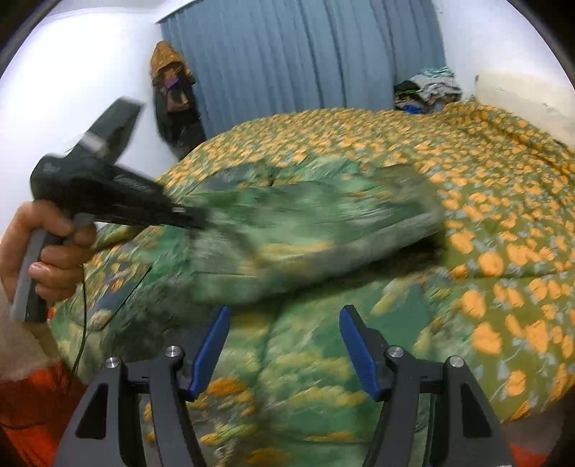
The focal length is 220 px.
lens-to-pixel 354,373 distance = 135 mm.
lens-to-pixel 236,81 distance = 1930 mm.
lens-to-pixel 159,331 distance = 187 mm.
lens-to-pixel 220,328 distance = 94 mm.
lens-to-pixel 459,258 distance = 224 mm.
lens-to-pixel 258,115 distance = 2185 mm.
